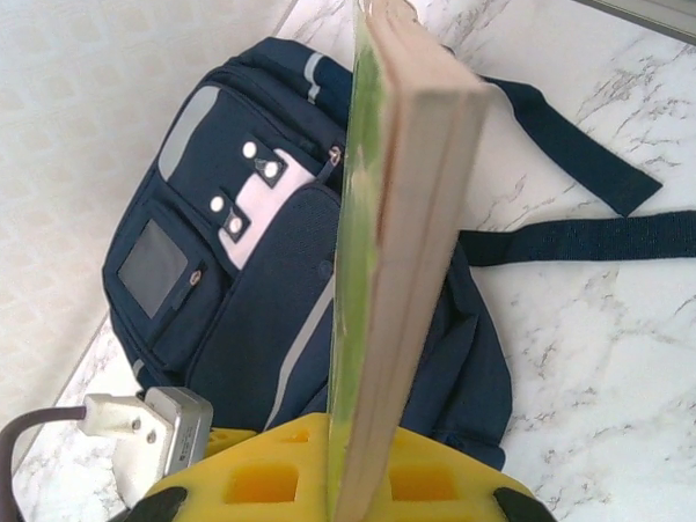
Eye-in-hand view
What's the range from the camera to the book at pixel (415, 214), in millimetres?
42 mm.
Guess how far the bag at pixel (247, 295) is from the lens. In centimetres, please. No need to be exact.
37 cm.
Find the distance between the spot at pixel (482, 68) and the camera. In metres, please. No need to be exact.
0.33 m.
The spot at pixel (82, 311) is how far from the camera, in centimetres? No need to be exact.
64 cm.
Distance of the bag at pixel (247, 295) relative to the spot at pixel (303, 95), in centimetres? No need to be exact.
18 cm.
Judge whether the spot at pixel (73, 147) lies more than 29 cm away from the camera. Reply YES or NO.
YES.
